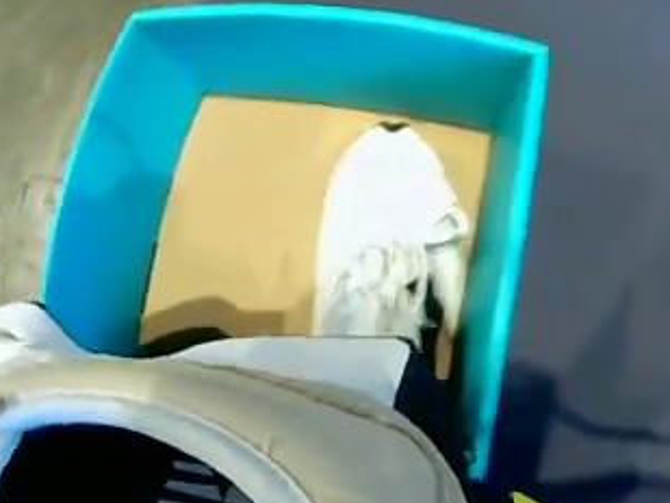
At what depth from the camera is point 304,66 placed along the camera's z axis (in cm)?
34.0

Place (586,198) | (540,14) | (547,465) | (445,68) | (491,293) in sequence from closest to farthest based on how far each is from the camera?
(491,293) → (445,68) → (547,465) → (586,198) → (540,14)

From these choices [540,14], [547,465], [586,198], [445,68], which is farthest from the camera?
[540,14]

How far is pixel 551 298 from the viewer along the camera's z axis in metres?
0.352

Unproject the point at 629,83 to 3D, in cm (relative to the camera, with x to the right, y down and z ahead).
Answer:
(28.0, -18.5, 37.4)

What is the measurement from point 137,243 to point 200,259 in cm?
6.0

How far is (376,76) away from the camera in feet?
1.095

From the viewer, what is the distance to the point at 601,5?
39.4 centimetres

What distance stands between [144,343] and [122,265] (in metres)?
0.076

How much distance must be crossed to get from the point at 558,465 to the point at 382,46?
36.2 centimetres

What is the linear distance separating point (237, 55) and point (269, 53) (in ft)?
0.100

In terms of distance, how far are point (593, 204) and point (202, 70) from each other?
0.365 metres

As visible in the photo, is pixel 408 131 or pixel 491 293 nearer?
pixel 491 293

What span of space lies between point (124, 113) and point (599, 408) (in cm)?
46.1

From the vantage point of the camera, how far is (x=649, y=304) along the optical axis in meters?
0.336

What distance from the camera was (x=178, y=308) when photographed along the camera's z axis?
15.38 inches

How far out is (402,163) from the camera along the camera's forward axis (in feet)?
1.030

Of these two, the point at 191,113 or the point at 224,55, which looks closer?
the point at 224,55

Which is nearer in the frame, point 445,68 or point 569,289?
point 445,68

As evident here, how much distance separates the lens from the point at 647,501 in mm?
304

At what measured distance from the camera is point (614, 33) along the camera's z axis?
1.267 feet

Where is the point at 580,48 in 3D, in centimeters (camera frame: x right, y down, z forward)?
(22.9, -21.8, 38.8)

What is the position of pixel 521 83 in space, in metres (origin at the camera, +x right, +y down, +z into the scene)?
(0.115, -0.116, 0.273)
